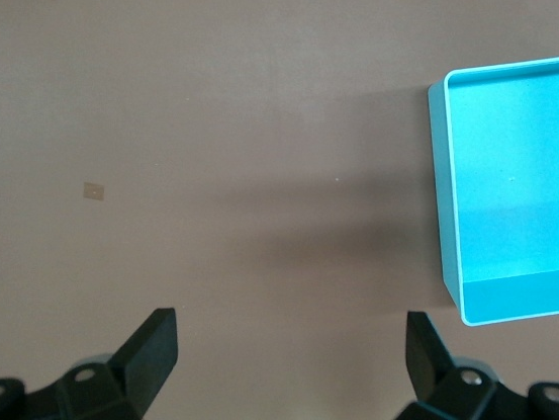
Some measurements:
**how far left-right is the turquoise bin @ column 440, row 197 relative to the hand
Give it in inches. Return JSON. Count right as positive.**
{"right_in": 7.1}

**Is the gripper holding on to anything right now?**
No, the gripper's fingers are open and there is nothing between them.

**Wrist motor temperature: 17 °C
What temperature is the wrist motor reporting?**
The wrist motor is reporting 17 °C.

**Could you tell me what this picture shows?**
It shows an empty bright blue bin at the right on a plain greyish-beige surface, with two black gripper fingers at the bottom and a small brownish square patch on the left.

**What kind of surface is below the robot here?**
A plain, smooth greyish-beige surface

